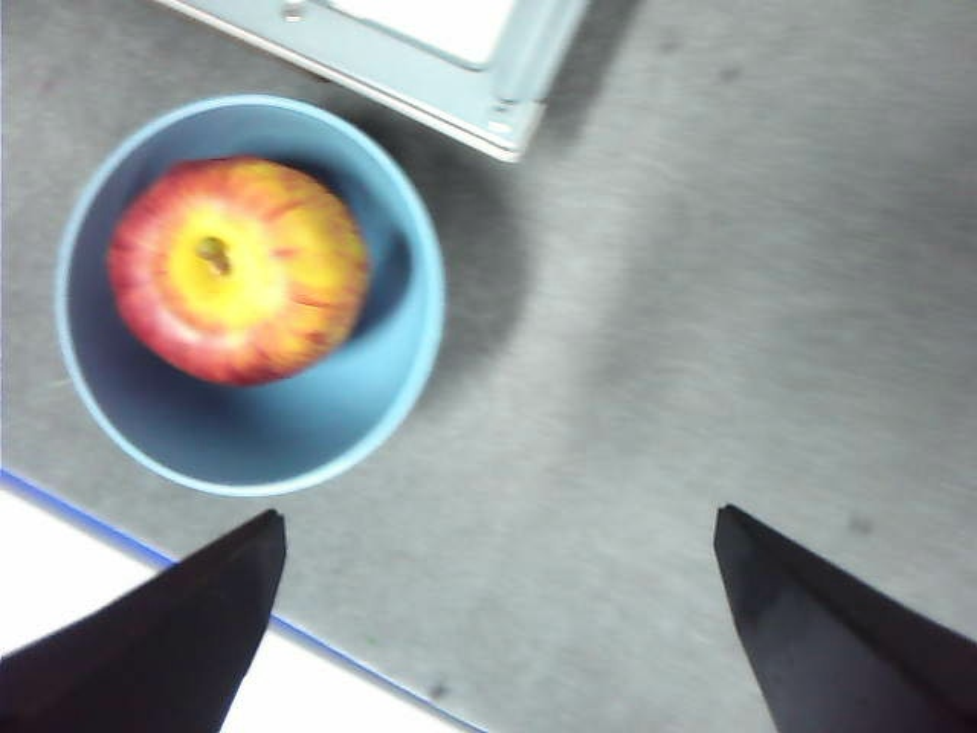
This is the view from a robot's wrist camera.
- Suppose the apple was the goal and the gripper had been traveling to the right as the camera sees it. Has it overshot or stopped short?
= overshot
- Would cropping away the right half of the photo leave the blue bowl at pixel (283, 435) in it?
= yes
